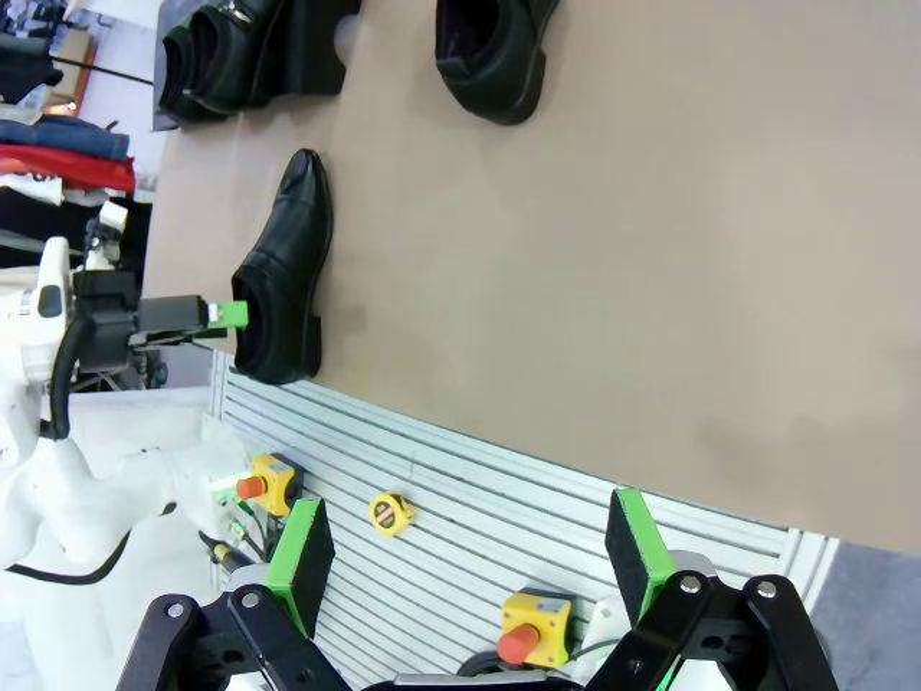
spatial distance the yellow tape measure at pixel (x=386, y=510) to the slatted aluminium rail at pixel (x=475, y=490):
6 inches
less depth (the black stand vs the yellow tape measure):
The black stand
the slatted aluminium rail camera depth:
25 inches
